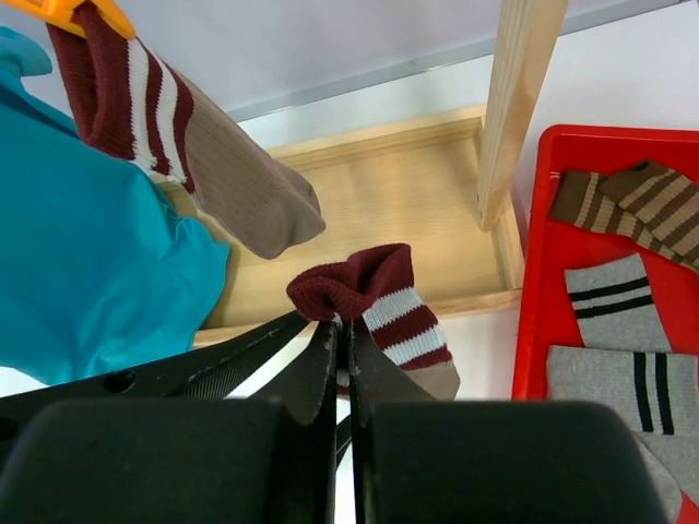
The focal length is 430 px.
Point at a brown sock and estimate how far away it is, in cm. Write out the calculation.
Location: (656, 193)
Endpoints: (646, 227), (687, 179)
Apparent size = sqrt((687 - 646)^2 + (227 - 179)^2) = 63 px
Real size: about 7.0 cm
Distance from the camera = focal length * real size / apparent size = 430 * 7.0 / 63 = 47.8 cm
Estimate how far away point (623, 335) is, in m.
0.440
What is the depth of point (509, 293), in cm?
43.6
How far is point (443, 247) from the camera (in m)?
0.510
